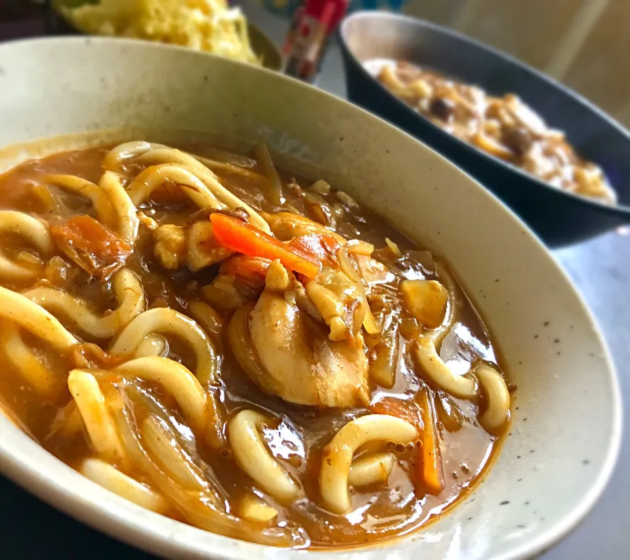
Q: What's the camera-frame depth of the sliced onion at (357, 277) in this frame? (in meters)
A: It's about 0.268 m away.
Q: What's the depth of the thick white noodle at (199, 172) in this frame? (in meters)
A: It's about 0.279 m away.
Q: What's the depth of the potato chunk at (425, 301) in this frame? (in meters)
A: It's about 0.274 m away.
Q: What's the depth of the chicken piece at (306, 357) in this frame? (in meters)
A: It's about 0.235 m away.
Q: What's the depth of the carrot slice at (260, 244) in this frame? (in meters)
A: It's about 0.246 m away.
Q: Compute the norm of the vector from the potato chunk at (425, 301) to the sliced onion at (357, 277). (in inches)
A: I'd say 0.9 in.
